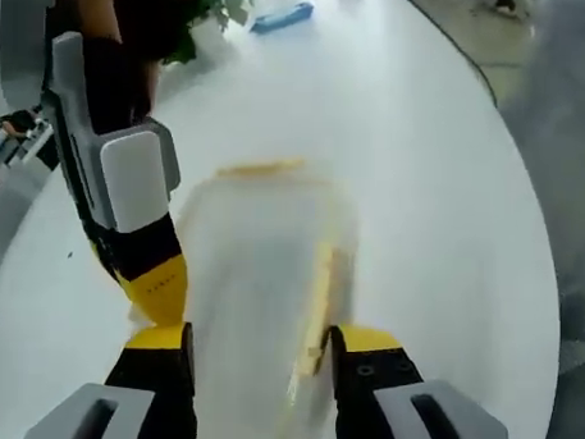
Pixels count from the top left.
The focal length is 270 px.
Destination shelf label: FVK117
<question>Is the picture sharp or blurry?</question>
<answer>The picture is rather blurry, especially around the middle.</answer>
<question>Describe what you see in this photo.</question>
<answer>Gripper fingers with yellow tips reach over a rounded white table that holds a clear, shallow container, with some green leaves and a light blue object near the far edge.</answer>
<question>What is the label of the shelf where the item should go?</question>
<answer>The destination shelf label is FVK117.</answer>
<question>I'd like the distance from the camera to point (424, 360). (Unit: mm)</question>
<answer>141</answer>
